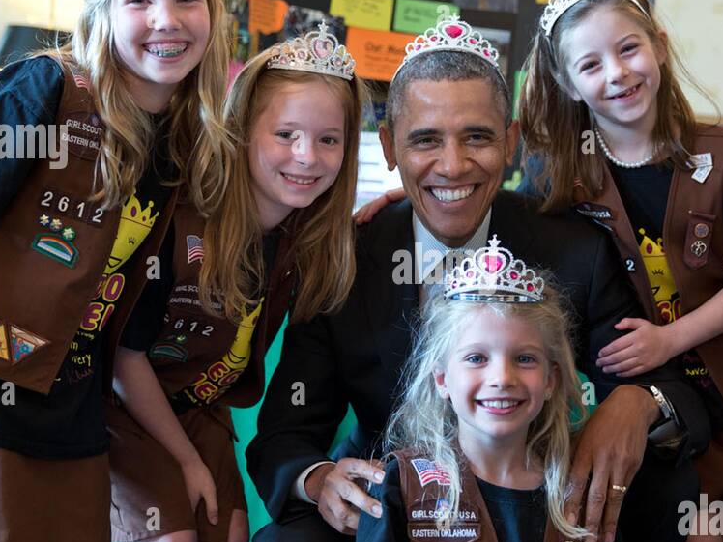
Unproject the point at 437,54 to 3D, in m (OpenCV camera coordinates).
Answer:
(0.14, -0.39, 2.09)

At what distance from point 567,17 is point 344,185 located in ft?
1.70

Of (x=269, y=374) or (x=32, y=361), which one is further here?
(x=269, y=374)

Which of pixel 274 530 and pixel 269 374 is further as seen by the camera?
pixel 269 374

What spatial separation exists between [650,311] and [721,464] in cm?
31

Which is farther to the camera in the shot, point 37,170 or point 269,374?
point 269,374

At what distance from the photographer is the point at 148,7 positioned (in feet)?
6.24

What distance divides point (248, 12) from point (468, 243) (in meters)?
1.88

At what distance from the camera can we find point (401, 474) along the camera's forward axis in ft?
5.80

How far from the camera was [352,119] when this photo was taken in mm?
2078

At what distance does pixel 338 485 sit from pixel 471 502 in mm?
235

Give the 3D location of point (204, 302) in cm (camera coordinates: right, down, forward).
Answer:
(-26, 5, 196)

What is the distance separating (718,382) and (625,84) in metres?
0.55

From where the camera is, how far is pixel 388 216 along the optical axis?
2152mm

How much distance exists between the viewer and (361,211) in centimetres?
221

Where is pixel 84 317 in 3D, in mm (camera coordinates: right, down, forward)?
(-440, 75, 1883)

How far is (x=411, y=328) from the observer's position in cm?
201

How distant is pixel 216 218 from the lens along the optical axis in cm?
197

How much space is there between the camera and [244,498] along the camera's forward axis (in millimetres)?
2144

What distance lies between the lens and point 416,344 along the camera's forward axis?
1.97m

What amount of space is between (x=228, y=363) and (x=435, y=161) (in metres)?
0.51
